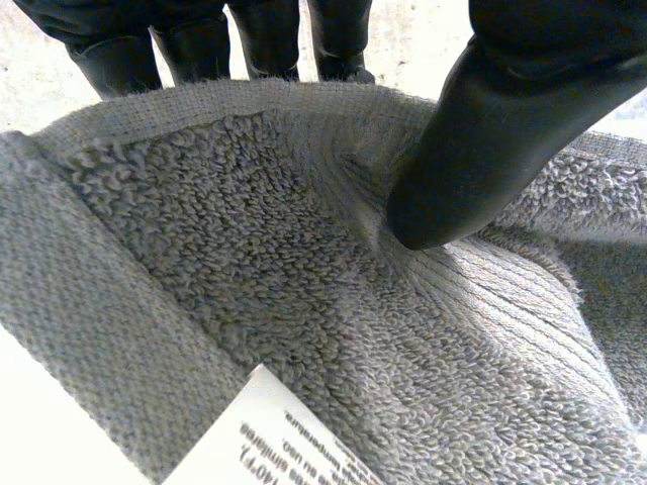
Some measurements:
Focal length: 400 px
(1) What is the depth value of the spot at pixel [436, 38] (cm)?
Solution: 61.7 cm
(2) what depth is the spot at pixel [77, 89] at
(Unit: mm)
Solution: 458 mm
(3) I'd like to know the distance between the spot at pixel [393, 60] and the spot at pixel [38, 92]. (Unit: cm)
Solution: 46.8 cm
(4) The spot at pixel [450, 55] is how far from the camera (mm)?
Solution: 635 mm
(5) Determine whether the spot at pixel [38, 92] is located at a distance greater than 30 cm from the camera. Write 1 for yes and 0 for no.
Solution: 1
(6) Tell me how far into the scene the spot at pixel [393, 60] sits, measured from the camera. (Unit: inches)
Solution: 23.6 in
